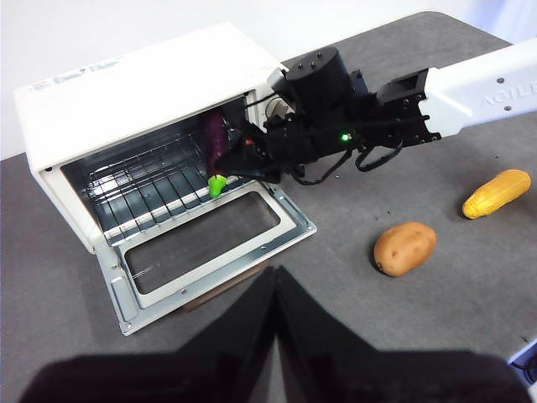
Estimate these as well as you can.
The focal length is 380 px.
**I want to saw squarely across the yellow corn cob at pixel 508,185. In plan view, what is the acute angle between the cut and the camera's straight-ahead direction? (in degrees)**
30

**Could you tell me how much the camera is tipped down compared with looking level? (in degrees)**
49

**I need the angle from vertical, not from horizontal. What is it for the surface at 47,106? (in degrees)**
90

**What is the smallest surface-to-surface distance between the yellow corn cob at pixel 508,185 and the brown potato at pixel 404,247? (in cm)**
9

